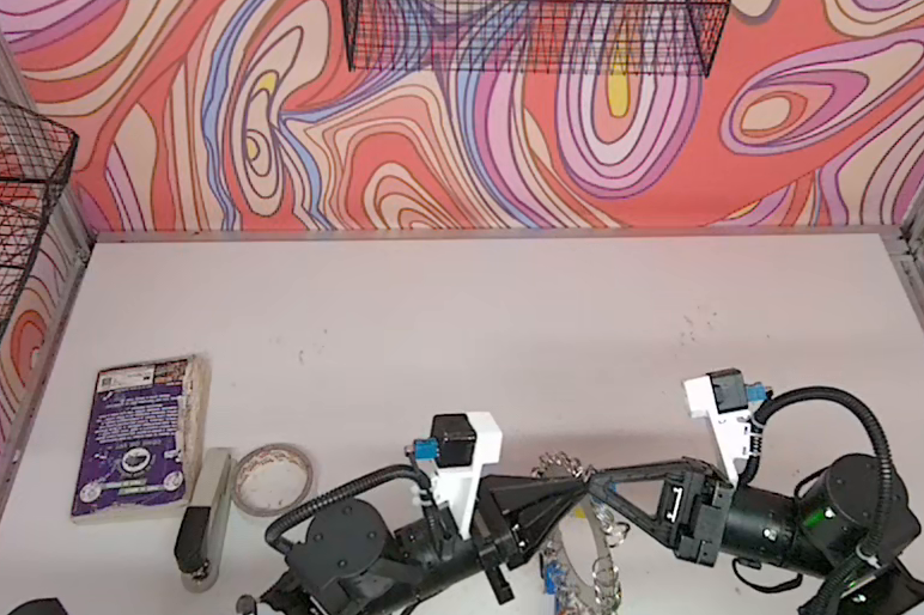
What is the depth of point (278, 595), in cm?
65.0
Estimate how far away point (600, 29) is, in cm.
105.1
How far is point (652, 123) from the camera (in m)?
1.16
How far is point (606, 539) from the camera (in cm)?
69.1
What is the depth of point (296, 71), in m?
1.09
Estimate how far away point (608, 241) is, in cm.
128.8
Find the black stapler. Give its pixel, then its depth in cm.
(198, 546), 86.5 cm
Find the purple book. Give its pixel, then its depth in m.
(140, 455), 0.975 m
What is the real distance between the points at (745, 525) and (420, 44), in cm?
68.0
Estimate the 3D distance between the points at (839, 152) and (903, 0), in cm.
22.2
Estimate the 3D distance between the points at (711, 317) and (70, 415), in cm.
81.5
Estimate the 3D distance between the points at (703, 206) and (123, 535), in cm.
87.2
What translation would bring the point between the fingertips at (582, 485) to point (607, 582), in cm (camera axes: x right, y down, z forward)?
1.9, 7.6, -0.8
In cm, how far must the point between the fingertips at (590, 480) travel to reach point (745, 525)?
12.3
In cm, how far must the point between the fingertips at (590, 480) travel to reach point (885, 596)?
23.0
